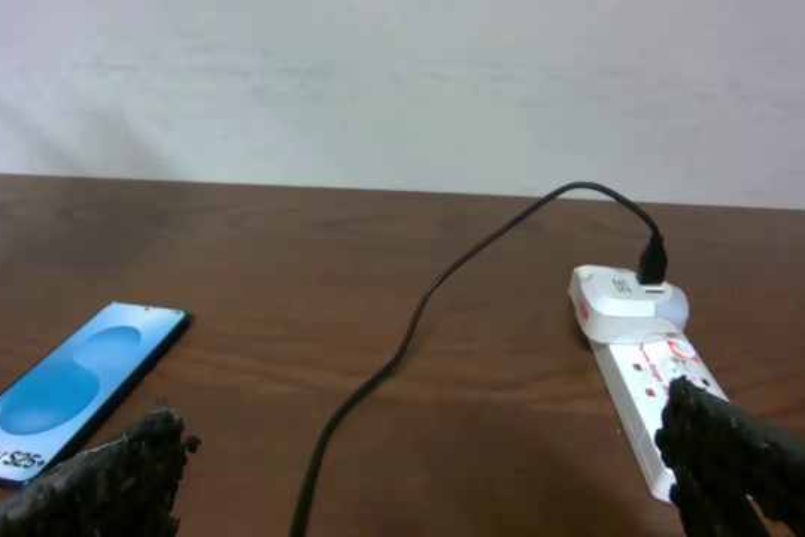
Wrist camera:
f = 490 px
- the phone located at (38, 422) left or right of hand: Left.
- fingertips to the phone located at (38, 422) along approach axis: 15 centimeters.
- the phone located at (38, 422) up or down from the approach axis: Down.
